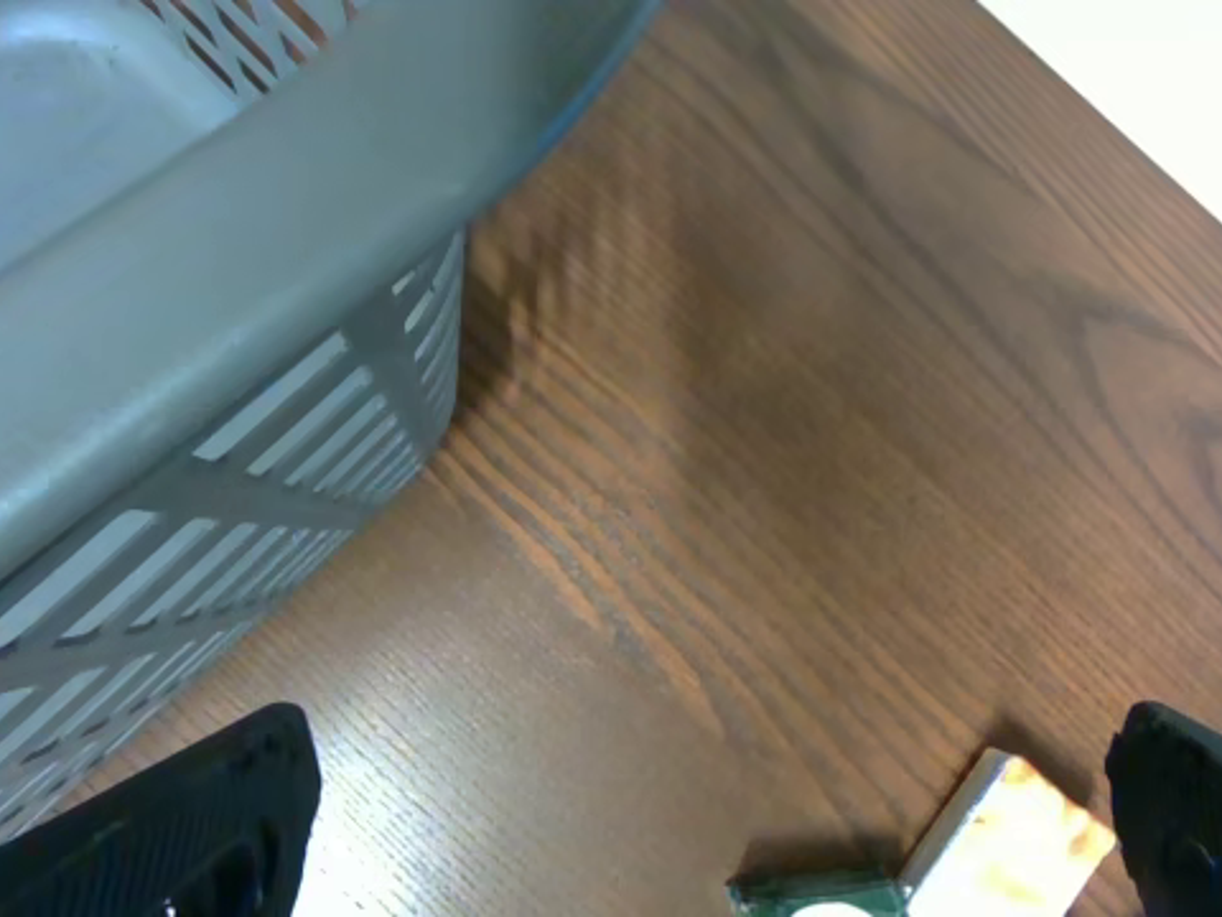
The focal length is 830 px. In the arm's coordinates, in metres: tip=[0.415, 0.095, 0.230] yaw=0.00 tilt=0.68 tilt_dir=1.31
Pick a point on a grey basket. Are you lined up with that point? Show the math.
Grey basket: pixel (171, 347)
Going straight down, the gripper lands at: (576, 661)
Gap right in the image ≈ -0.055 m
Gap up in the image ≈ 0.040 m
Image right, in the arm's axes = (cos(yaw), sin(yaw)) = (cos(0.00), sin(0.00)) = (1.000, 0.000)
Image up, in the arm's axes = (-sin(yaw), cos(yaw)) = (0.000, 1.000)
Move = gap right × image right + gap up × image up = -0.055 × (1.000, 0.000) + 0.040 × (0.000, 1.000) = (-0.055, 0.040) m
Goal = tip + move = (0.415, 0.095) + (-0.055, 0.040) = (0.360, 0.135) m
Length of the move = √((-0.055)² + 0.040²) = 0.068 m
Lined up (within 0.02 m)? 0.068 ≥ 0.02, so no
